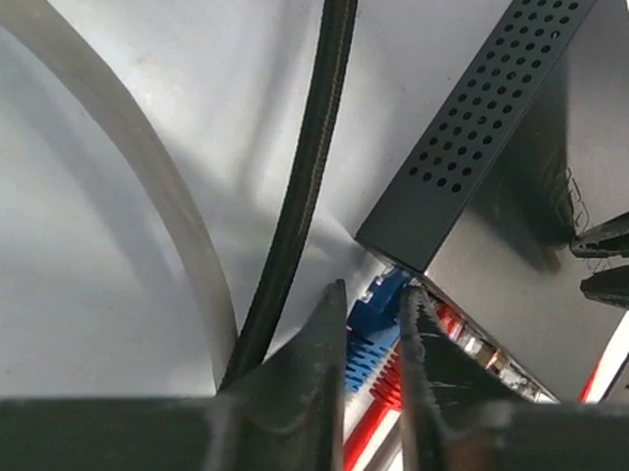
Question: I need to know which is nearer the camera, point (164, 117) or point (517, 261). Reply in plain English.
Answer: It looks like point (164, 117) is nearer.

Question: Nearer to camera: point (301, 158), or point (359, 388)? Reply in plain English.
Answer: It's point (301, 158).

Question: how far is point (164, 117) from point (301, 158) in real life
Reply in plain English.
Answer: Estimated: 0.026 metres.

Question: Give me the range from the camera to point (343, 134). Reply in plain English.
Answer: Maybe 0.138 metres.

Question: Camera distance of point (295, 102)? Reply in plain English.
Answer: Point (295, 102) sits about 0.126 metres away.

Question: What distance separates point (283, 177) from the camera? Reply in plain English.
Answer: 0.132 metres or so.

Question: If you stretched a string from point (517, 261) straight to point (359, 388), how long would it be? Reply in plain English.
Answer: ~0.060 metres

